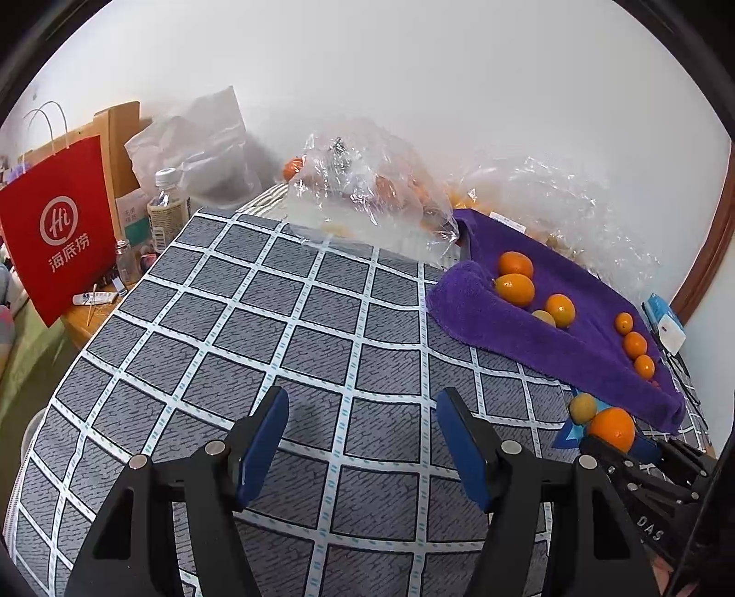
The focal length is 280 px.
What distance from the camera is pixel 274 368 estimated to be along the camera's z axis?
5.74 inches

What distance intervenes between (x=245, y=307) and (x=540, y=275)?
343mm

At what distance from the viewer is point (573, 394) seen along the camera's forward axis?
0.589 feet

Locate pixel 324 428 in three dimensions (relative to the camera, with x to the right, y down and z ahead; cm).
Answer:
(-1.9, 5.3, 12.9)

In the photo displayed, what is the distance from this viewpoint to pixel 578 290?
0.31m

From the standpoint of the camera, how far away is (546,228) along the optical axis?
14.63 inches

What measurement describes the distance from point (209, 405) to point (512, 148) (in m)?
0.52

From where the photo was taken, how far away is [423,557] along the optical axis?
87 millimetres

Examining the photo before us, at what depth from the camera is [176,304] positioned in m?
0.16

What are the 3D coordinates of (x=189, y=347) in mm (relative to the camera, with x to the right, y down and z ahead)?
(-98, 16, 138)

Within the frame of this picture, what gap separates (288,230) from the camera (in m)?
0.22

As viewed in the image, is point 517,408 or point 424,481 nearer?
point 424,481

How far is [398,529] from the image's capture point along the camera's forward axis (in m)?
0.10

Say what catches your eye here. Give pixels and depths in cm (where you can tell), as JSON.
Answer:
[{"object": "red paper bag", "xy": [60, 229]}, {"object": "held orange", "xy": [610, 428]}, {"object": "checked cloth", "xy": [275, 330], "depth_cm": 16.4}, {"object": "bottle", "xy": [167, 206], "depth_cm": 26.6}]

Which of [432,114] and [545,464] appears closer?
[545,464]

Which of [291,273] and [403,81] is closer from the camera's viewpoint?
[291,273]

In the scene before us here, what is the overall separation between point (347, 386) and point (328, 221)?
164 mm

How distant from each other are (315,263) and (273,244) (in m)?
0.04
